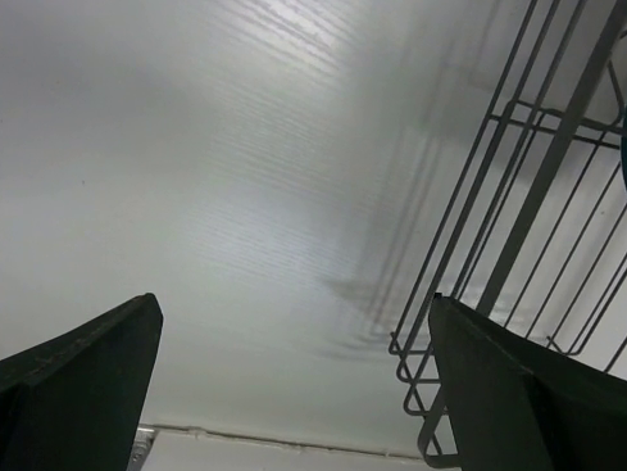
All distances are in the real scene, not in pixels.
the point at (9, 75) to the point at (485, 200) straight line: 30.8 cm
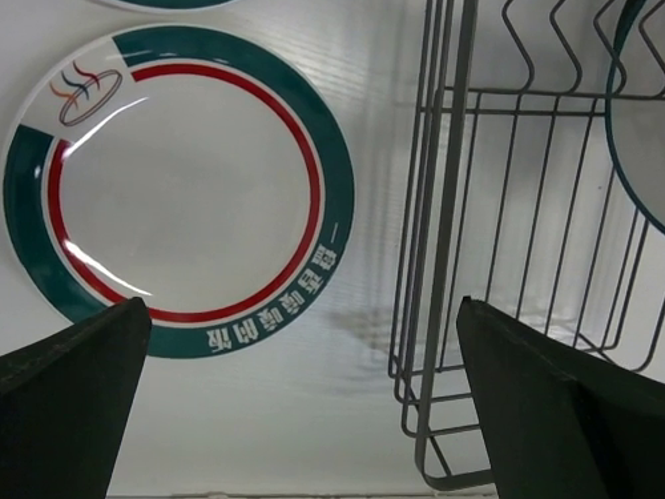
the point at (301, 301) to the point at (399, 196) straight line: 9.8 cm
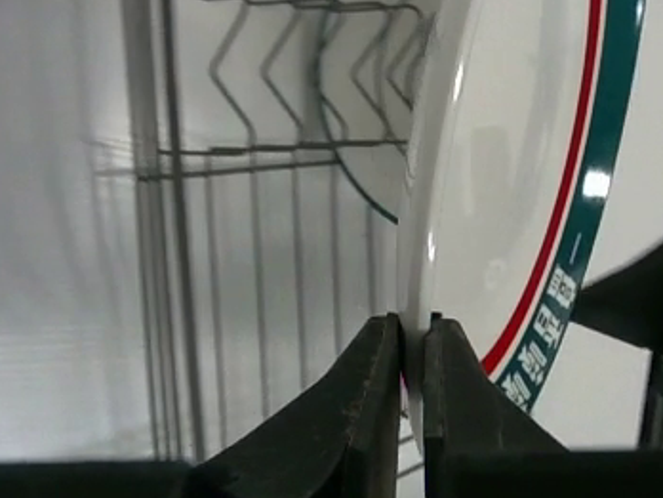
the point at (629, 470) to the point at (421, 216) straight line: 10.2 cm
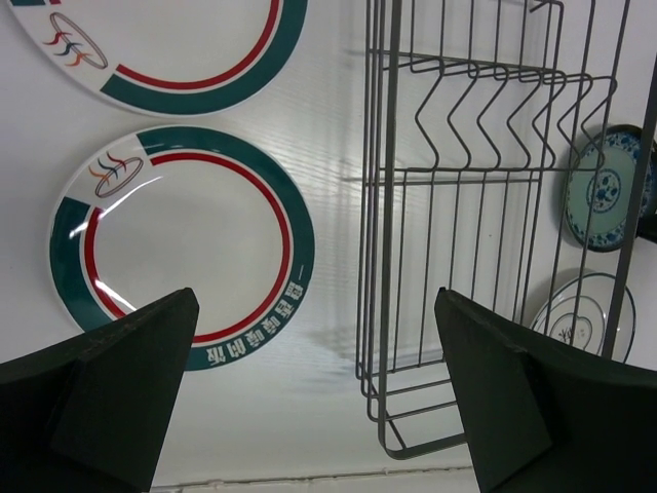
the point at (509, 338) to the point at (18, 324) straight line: 35.2 cm
